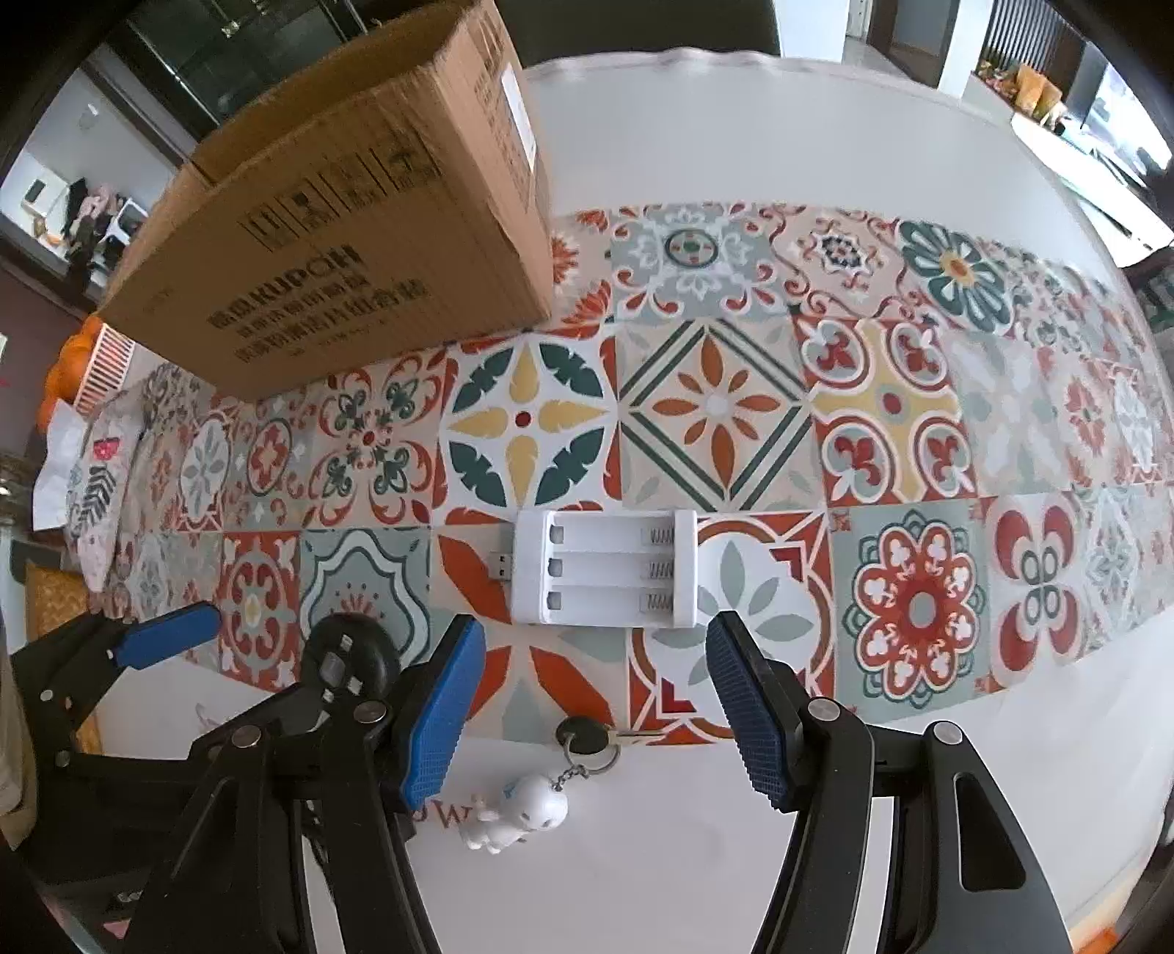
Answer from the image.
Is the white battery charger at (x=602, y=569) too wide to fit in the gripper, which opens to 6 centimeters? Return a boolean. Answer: False
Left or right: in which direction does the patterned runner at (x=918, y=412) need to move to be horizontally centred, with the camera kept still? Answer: Left
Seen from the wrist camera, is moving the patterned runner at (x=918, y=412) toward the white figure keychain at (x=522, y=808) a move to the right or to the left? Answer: Left
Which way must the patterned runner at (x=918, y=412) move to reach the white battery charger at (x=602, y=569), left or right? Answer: Left
